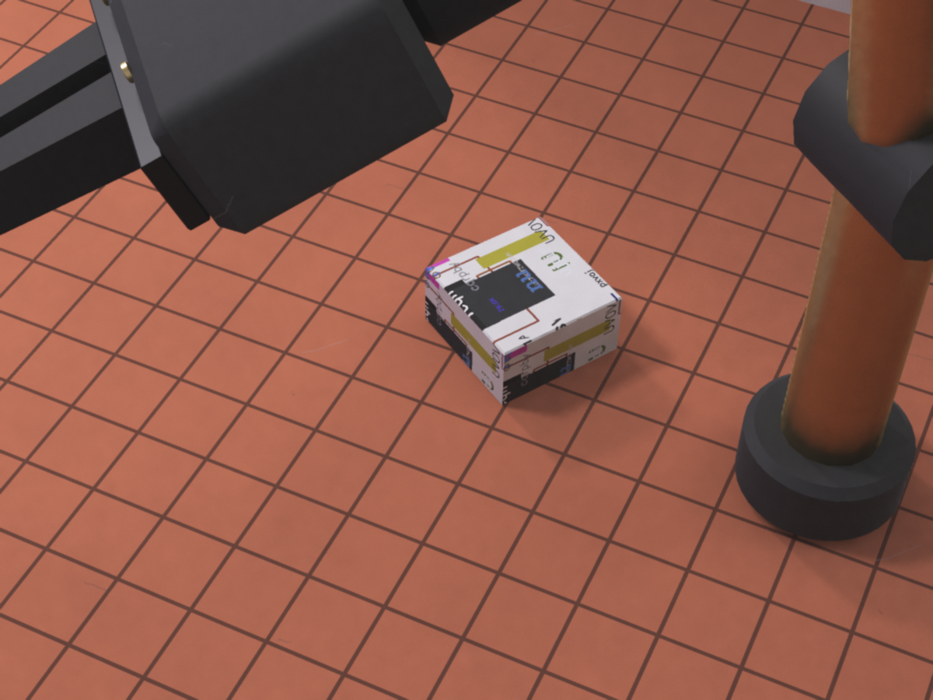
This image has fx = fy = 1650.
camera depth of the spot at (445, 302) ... 75.3cm.
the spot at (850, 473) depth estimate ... 67.8cm.
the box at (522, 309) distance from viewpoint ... 74.0cm.
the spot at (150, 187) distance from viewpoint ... 84.4cm.
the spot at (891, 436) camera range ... 69.1cm.
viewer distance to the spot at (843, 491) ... 67.3cm.
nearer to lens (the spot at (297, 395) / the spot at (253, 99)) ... The spot at (253, 99).
